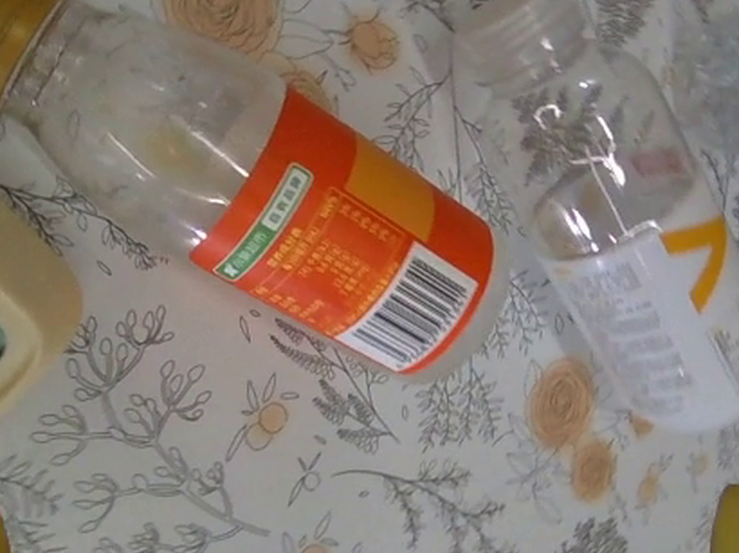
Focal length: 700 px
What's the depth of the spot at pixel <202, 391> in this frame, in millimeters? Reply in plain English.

Close to 226 millimetres.

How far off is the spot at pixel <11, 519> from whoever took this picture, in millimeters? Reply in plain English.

Estimated at 199 millimetres.

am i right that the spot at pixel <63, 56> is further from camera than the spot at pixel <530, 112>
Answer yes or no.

no

